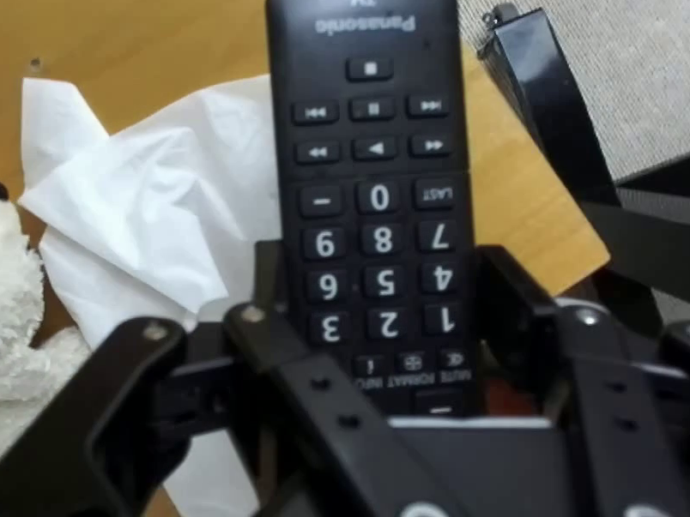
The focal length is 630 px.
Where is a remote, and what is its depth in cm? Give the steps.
Position in the image: (365, 63)
Endpoints: (280, 200), (469, 187)
Size in the image = sqrt((469 - 280)^2 + (200 - 187)^2) = 189 px
True size: about 4.8 cm
Distance from the camera = focal length * true size / size in the image = 630 * 4.8 / 189 = 16.0 cm
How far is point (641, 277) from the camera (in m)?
0.730
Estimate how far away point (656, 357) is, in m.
0.118
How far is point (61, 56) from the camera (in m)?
0.246
